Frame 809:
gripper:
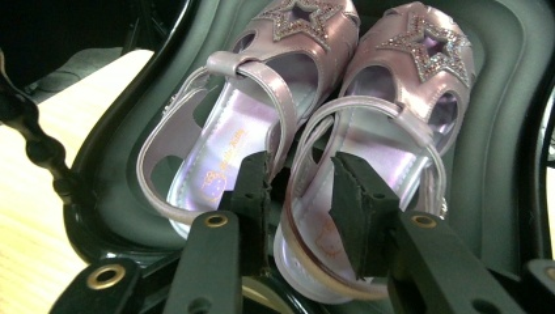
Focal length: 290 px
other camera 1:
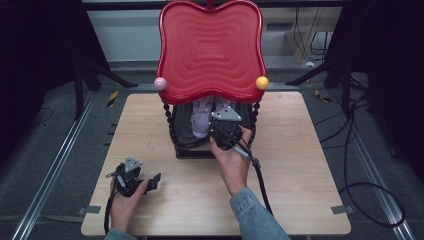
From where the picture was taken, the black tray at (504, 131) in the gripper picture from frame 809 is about seventeen centimetres away.
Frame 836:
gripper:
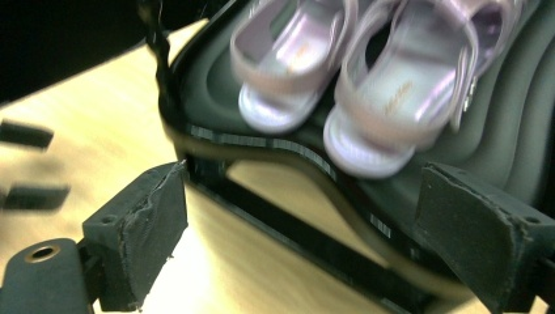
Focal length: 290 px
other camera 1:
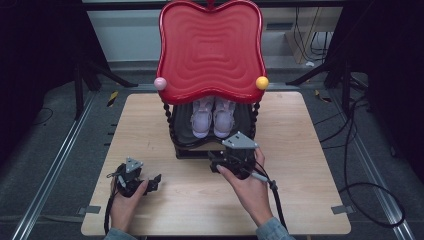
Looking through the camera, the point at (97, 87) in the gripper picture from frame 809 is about forty-four centimetres away.
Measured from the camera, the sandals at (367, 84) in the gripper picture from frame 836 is eighteen centimetres away.
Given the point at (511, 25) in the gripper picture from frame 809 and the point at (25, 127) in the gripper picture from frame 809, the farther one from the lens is the point at (511, 25) in the gripper picture from frame 809.
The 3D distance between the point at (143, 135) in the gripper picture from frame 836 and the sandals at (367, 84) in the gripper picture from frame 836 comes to twenty-seven centimetres.
